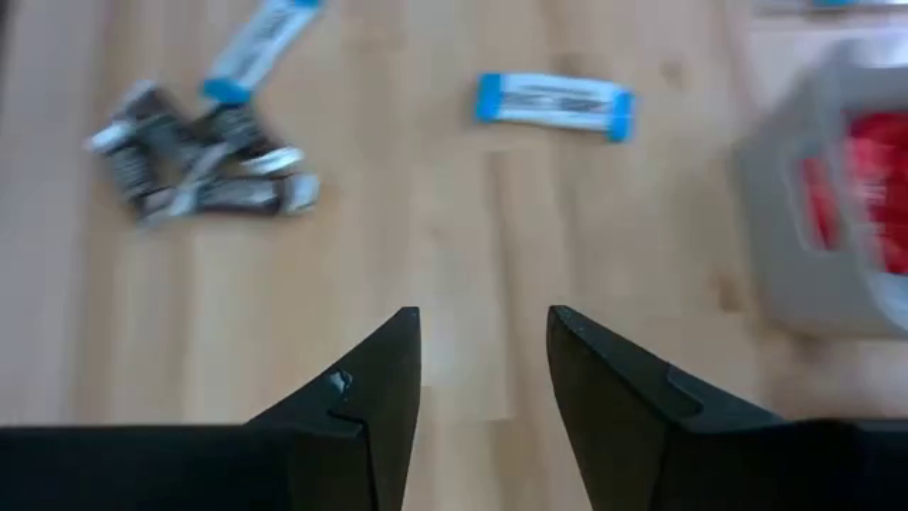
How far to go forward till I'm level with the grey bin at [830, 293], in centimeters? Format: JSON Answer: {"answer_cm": 8.8}
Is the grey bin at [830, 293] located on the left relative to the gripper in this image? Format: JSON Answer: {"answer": false}
